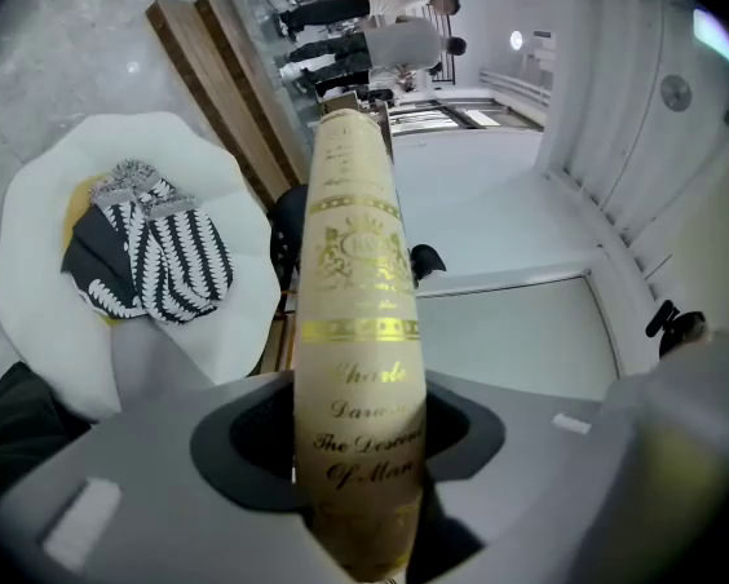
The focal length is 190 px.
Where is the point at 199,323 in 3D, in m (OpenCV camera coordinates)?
(-0.515, 0.111, 0.495)

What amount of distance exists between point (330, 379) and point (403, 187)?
2009 millimetres

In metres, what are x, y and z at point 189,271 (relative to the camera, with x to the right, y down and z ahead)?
(-0.530, -0.052, 0.460)

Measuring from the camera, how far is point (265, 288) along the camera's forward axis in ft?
2.23

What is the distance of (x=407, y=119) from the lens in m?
3.46

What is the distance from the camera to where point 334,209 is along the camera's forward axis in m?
0.09

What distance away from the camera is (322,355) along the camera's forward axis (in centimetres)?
7.8

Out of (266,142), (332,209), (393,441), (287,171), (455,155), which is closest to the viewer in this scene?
(393,441)

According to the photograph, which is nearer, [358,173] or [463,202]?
[358,173]

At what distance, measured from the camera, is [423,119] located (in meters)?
3.36

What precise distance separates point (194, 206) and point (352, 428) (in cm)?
74.1

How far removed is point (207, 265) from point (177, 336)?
23.8cm

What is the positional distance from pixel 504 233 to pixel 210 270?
1806 mm

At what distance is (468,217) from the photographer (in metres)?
1.44

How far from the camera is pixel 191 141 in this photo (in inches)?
14.60

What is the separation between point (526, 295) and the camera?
1272 mm

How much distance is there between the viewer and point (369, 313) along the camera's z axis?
81 mm

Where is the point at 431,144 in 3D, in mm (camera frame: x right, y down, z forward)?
(923, -1939, 2124)

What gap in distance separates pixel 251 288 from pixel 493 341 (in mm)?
1422

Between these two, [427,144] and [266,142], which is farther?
[427,144]

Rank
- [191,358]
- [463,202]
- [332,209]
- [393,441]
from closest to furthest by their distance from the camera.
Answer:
1. [393,441]
2. [332,209]
3. [191,358]
4. [463,202]

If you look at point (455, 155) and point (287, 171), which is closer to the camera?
point (287, 171)

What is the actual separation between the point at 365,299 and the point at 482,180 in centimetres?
225.0
